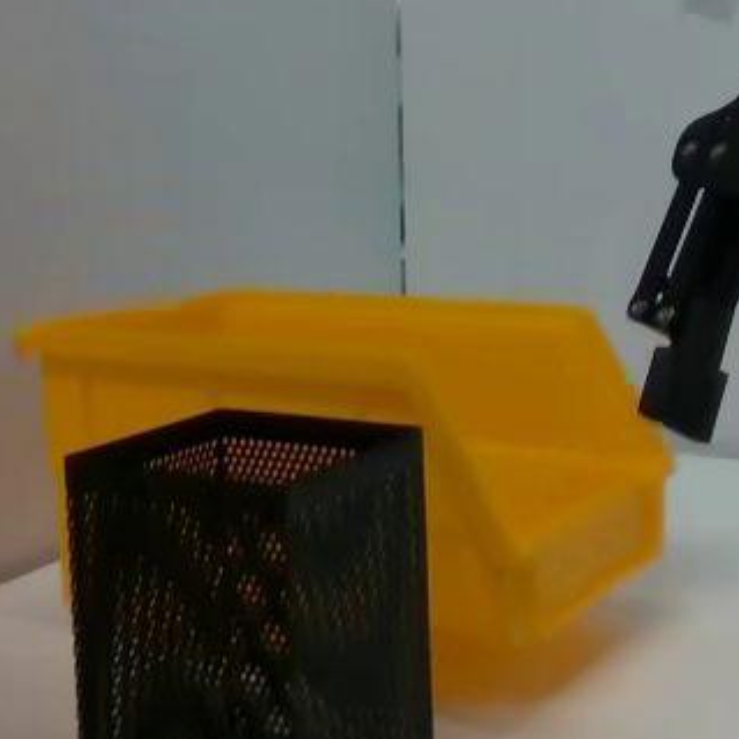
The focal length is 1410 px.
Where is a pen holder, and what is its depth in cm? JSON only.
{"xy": [246, 633], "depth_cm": 34.6}
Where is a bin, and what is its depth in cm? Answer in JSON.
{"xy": [515, 411], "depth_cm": 57.7}
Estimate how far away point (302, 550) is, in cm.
34.2
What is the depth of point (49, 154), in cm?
64.9
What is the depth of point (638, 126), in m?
0.831
